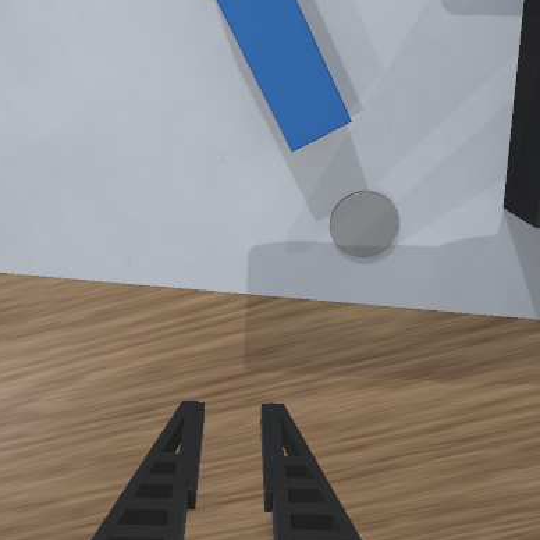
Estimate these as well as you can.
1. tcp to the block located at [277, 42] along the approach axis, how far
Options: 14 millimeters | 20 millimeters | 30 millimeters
30 millimeters
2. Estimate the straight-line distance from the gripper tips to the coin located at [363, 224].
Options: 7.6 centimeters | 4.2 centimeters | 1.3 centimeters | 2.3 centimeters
7.6 centimeters
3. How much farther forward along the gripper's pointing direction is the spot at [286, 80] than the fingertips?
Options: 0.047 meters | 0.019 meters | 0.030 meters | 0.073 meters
0.030 meters
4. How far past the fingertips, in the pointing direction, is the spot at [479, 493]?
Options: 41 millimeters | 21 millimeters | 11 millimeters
41 millimeters
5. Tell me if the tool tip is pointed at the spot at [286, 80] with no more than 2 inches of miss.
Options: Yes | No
No
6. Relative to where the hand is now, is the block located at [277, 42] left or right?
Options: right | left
right
